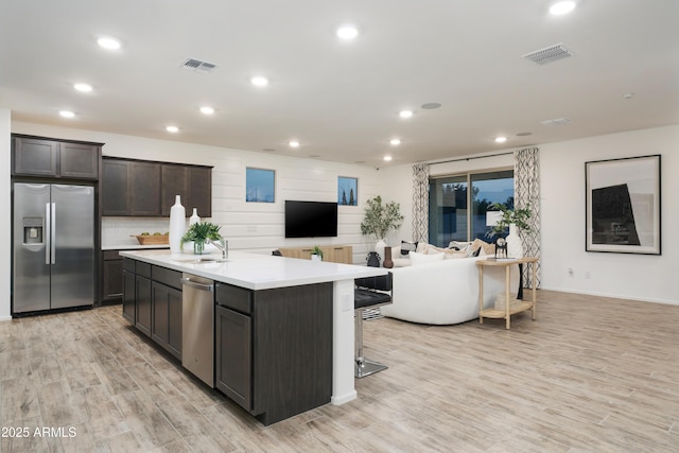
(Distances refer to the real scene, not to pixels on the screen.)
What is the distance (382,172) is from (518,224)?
5.42 meters

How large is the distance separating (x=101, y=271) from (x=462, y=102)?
563 cm

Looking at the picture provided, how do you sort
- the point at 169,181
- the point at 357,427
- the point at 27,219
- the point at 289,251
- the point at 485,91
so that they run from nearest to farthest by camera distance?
1. the point at 357,427
2. the point at 485,91
3. the point at 27,219
4. the point at 169,181
5. the point at 289,251

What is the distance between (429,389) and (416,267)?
2.04 m

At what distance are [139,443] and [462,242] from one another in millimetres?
7398

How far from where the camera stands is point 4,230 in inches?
202

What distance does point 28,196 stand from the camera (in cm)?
531

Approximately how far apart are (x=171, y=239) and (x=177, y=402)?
2.12m

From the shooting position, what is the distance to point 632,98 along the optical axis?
183 inches

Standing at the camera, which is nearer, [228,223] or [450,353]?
[450,353]

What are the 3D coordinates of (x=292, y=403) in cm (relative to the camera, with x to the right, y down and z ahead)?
(-30, 114, 254)

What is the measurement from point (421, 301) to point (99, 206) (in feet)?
16.1

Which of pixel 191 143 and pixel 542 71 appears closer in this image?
pixel 542 71

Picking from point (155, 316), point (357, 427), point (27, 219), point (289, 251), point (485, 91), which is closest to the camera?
point (357, 427)

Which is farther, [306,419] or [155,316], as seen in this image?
[155,316]

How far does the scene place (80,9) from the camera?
274 cm

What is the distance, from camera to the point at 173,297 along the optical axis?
3.37m

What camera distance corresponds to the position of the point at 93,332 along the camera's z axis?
4523 millimetres

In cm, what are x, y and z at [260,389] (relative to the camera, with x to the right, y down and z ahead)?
(-48, 99, 239)

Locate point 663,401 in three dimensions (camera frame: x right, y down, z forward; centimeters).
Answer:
(227, 123, 277)

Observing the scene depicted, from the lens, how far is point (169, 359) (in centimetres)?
365

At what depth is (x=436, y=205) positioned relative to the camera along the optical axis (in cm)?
937

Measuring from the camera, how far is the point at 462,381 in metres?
3.13
